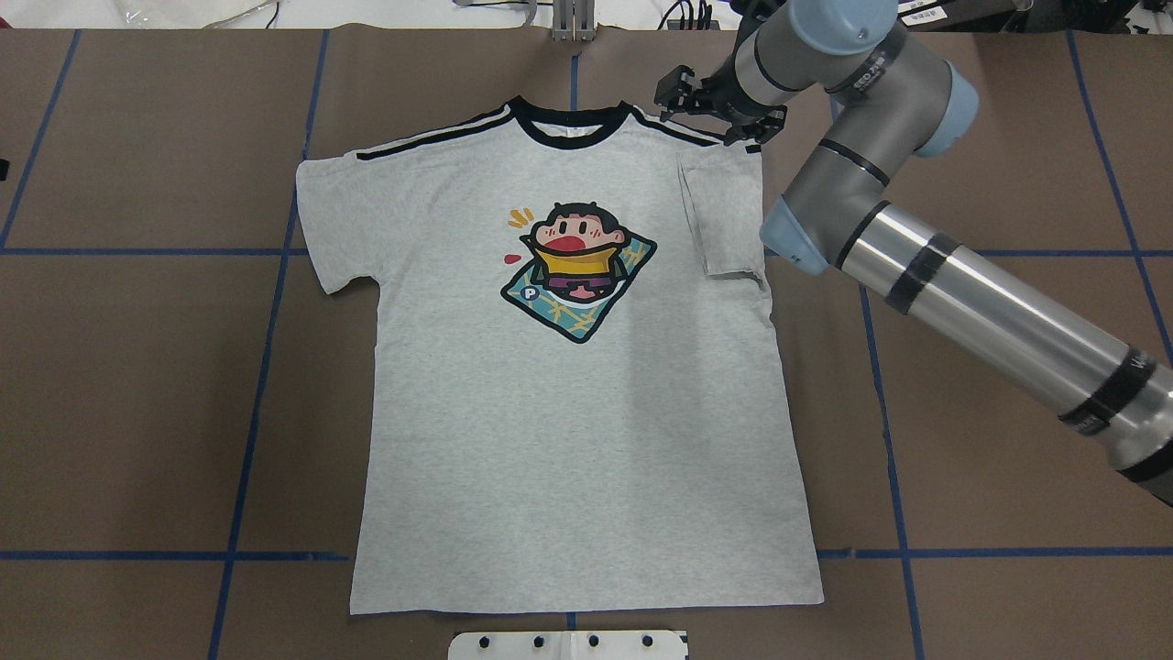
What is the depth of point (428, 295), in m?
0.867
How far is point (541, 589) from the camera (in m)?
0.739
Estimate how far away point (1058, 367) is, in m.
0.502
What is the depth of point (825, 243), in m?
0.595
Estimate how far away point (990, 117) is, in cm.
98.5
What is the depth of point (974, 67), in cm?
102.3
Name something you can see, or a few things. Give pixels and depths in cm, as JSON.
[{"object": "aluminium frame post", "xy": [573, 20], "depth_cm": 99.2}]
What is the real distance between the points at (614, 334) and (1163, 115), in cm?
93.1
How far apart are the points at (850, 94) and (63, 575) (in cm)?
98.7
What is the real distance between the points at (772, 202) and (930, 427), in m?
0.371
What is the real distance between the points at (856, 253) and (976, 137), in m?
0.578
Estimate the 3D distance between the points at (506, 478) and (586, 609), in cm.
17.6
